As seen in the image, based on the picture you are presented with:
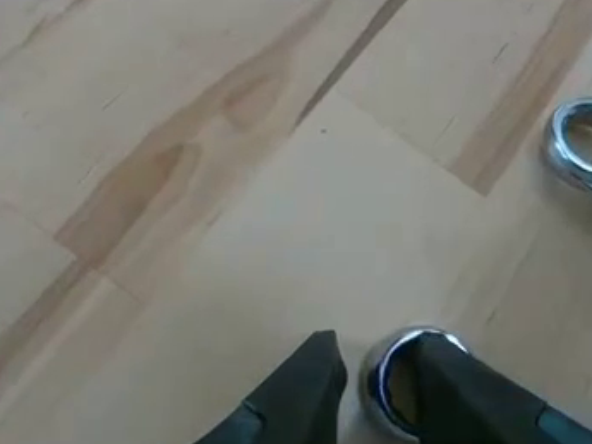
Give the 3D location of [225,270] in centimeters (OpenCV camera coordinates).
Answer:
(-1.5, 1.1, 12.3)

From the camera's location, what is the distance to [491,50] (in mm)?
147

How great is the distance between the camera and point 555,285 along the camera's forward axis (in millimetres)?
129

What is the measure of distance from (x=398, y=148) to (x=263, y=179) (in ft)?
0.11

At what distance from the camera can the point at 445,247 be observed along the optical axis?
5.06 inches

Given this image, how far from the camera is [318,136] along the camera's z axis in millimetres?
135

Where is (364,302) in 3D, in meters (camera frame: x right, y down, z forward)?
(0.015, 0.018, 0.122)

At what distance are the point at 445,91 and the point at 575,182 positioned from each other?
0.130 feet

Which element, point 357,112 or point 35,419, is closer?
point 35,419

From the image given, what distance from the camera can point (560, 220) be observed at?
135mm

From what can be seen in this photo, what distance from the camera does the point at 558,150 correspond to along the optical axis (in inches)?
5.32

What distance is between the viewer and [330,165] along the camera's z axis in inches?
5.22

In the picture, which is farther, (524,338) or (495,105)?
(495,105)

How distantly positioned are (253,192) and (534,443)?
0.274 ft

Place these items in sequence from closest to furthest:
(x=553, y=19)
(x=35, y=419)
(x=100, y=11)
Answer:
1. (x=35, y=419)
2. (x=100, y=11)
3. (x=553, y=19)

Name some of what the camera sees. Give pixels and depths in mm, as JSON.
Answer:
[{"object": "raised wrench", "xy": [410, 372], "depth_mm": 102}]

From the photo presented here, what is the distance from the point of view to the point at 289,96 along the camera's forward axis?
137 millimetres
